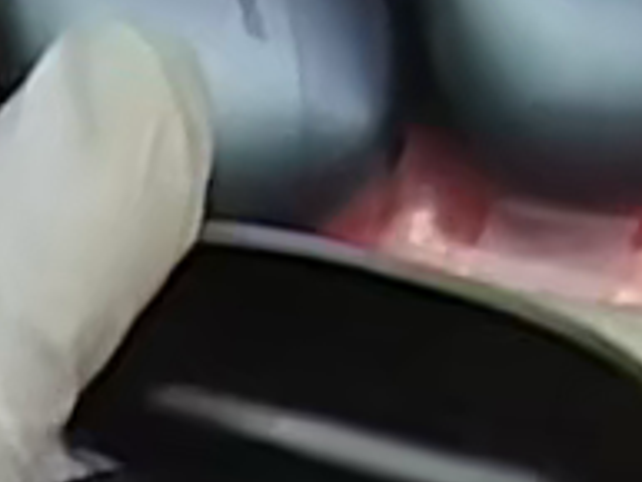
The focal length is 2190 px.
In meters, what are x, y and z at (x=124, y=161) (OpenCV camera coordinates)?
(-0.016, -0.006, 0.178)

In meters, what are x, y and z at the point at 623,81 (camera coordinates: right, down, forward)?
(0.037, -0.019, 0.263)

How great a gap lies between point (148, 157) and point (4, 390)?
22 mm

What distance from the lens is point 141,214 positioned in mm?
179

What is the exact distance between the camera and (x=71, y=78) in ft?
0.592

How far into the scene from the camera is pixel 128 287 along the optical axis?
0.592 ft

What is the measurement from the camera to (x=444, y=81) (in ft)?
0.886

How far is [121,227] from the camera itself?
178mm

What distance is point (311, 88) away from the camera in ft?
0.861

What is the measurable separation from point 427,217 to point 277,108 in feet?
0.125

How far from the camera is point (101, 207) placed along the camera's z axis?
177mm

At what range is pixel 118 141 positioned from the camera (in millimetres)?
178

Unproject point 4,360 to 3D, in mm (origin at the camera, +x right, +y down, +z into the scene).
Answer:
(-25, 9, 176)

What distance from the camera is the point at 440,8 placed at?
27.0 centimetres
